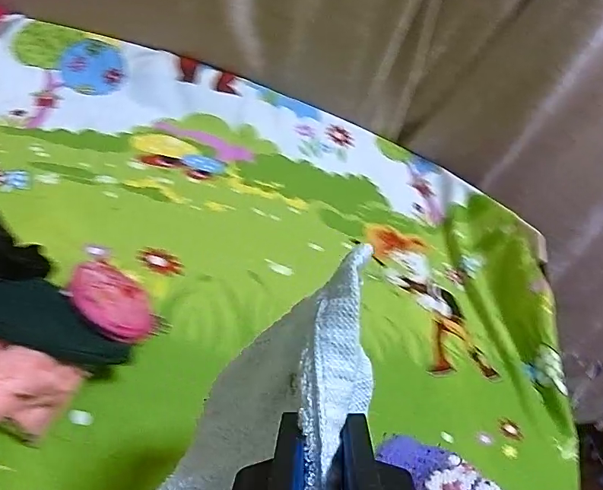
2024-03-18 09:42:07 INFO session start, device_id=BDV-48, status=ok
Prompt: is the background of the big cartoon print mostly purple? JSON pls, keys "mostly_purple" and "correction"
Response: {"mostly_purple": false, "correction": "it's mostly green"}

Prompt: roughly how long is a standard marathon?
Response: A marathon is about 42.2 km, or 26.2 miles.

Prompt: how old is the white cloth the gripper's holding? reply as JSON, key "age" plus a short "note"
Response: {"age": null, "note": "can't tell from a photo"}

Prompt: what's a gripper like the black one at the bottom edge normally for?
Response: It's for grasping and holding objects so they can be picked up and moved.

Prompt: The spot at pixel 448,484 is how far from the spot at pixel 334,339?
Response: approx. 104 mm

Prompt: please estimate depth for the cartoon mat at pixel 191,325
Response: approx. 365 mm

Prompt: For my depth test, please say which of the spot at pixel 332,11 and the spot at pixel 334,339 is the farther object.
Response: the spot at pixel 332,11

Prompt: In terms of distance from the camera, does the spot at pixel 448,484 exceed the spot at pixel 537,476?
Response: nope

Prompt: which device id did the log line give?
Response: BDV-48

